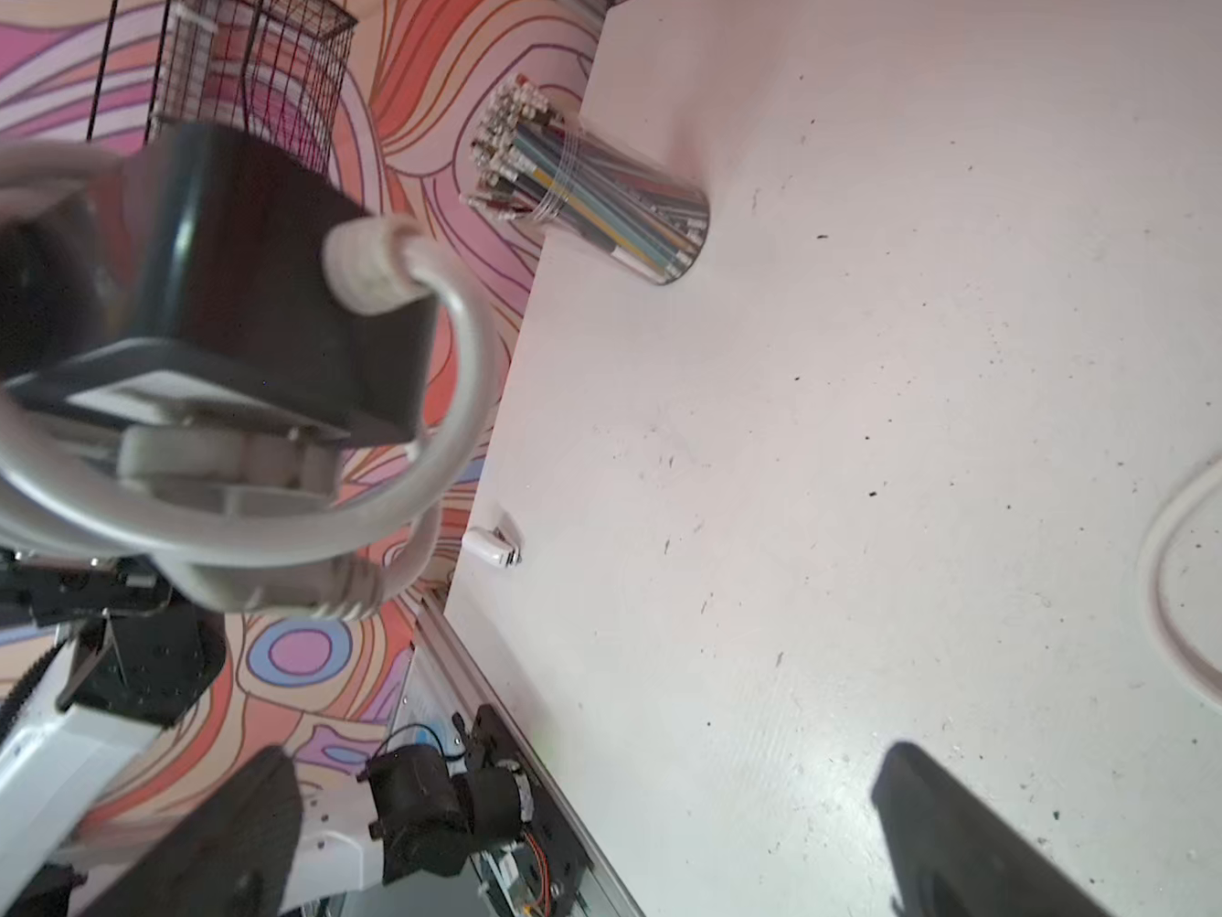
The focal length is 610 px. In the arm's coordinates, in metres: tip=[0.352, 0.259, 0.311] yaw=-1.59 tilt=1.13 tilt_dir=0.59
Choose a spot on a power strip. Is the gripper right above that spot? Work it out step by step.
Power strip: at (249, 264)
Where the gripper would land: (1102, 723)
Gap right in the picture: about -0.008 m
Gap up in the picture: about 0.067 m
Picture right, in the arm's axes = (cos(yaw), sin(yaw)) = (cos(-1.59), sin(-1.59)) = (-0.019, -1.000)
Picture up, in the arm's axes = (-sin(yaw), cos(yaw)) = (1.000, -0.019)
Move = gap right * picture right + gap up * picture up = -0.008 * (-0.019, -1.000) + 0.067 * (1.000, -0.019) = (0.067, 0.007) m
New position = tip + move = (0.352, 0.259) + (0.067, 0.007) = (0.419, 0.266) m
Distance to move = sqrt(0.067^2 + 0.007^2) = 0.067 m
Lined up (within 0.02 m)? 0.067 >= 0.02, so no
